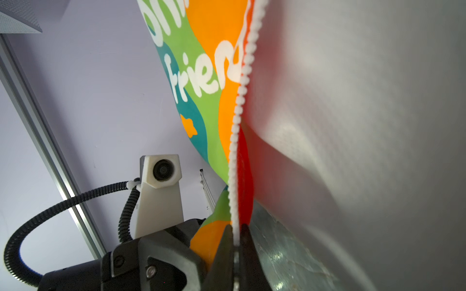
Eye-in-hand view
How should I move — left/right, up/down — so the gripper aims at the white toothed zipper @ x=238, y=105?
A. right 2 millimetres, up 66 millimetres
B. right 2 millimetres, down 66 millimetres
A. right 2 millimetres, up 66 millimetres
how far ahead along the gripper direction is the white toothed zipper @ x=238, y=105
In mm, please. No need to be exact.
15 millimetres
